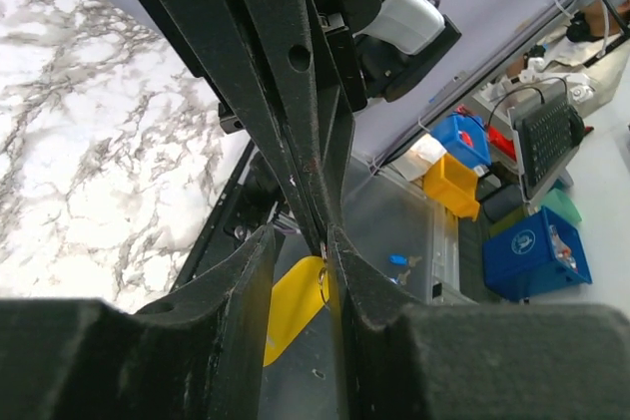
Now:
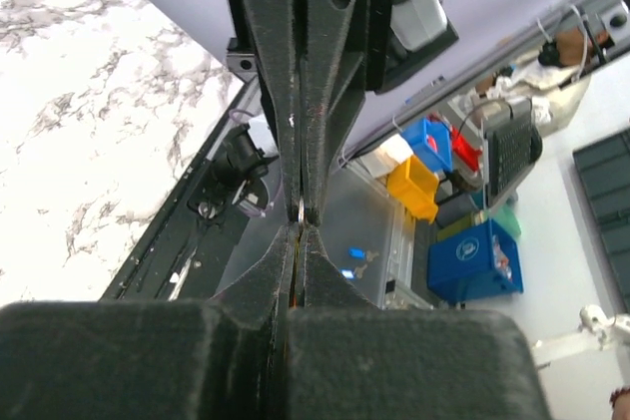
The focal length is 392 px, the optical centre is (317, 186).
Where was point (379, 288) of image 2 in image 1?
[426, 293]
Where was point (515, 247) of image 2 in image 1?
[577, 235]
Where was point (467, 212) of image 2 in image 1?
[519, 204]
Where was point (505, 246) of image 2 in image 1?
[565, 235]
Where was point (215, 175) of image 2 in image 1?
[247, 198]
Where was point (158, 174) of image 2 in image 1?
[193, 203]
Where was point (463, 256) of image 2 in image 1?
[520, 250]
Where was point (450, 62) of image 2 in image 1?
[466, 56]
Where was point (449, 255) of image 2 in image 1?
[505, 250]
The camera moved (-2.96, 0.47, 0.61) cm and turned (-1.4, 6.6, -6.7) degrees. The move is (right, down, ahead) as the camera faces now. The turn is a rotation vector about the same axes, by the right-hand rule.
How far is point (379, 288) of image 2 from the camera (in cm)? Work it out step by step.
Match in image 1: (426, 293)
Lens distortion: small
With the camera's turn undone = (426, 293) rotated by (1.4, -6.6, 6.7) degrees = (366, 289)
Parallax in x = 366 - 379 = -13 px
Pixels from centre = 366 - 317 = 49 px
Depth = (focal length * move right - pixels from centre * move ahead) / parallax = (392 * (-2.96) - 49 * 0.61) / (-13) = (-1160.32 - 29.89) / (-13) = -1190.21 / (-13) = 91.6 cm
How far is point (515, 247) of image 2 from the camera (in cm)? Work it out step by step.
Match in image 1: (577, 235)
Lens distortion: small
With the camera's turn undone = (577, 235) rotated by (1.4, -6.6, 6.7) degrees = (509, 248)
Parallax in x = 509 - 515 = -6 px, too small to triangulate
Depth by eye ~ 246.3 cm
